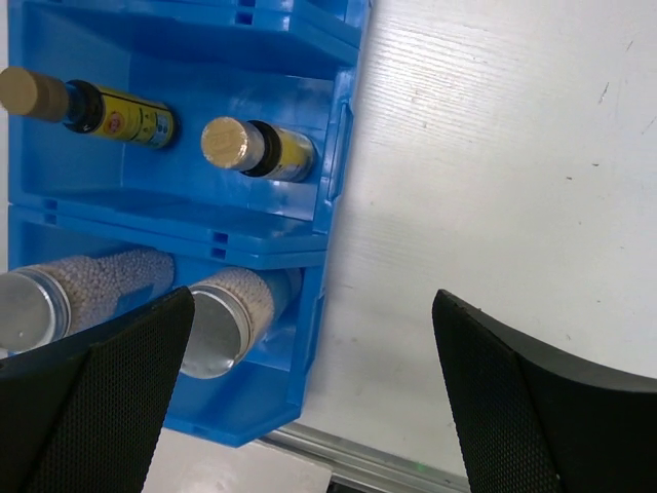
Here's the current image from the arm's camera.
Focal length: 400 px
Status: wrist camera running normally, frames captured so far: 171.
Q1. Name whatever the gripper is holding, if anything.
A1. Nothing

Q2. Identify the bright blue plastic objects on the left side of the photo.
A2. They are open plastic storage bins.

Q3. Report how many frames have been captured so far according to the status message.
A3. The status message says 171 frames have been captured so far.

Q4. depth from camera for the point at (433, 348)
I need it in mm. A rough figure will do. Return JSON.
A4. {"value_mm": 376}

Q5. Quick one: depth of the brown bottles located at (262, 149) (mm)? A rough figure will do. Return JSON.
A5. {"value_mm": 241}

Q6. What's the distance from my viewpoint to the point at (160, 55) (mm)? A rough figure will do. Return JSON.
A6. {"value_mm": 363}

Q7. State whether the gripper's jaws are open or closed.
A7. Open

